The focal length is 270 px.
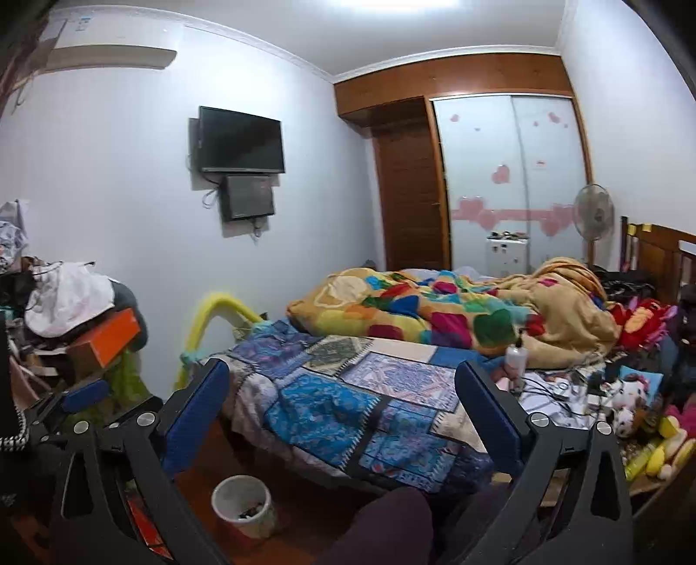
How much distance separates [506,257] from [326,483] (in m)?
1.95

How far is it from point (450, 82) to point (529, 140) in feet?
3.02

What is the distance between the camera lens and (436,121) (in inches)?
81.81

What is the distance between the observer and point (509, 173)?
189.6 centimetres

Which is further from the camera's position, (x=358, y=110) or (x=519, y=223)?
(x=358, y=110)

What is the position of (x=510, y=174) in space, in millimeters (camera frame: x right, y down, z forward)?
(1526, -1025, 1892)

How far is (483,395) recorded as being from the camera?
9.9cm

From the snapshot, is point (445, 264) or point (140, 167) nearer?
point (140, 167)

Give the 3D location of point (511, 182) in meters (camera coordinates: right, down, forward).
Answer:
(1.537, -0.946, 1.909)

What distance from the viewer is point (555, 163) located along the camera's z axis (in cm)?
162.0

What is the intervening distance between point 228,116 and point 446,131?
6.221ft

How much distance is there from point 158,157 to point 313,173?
1439 mm

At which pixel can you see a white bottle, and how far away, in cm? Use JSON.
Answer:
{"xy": [516, 359], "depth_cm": 63.2}

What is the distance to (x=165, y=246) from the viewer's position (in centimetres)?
119.2

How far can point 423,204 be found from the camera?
116.69 inches

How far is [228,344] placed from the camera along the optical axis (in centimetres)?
157.8

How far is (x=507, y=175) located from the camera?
1.91 m

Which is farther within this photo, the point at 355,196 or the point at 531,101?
the point at 355,196
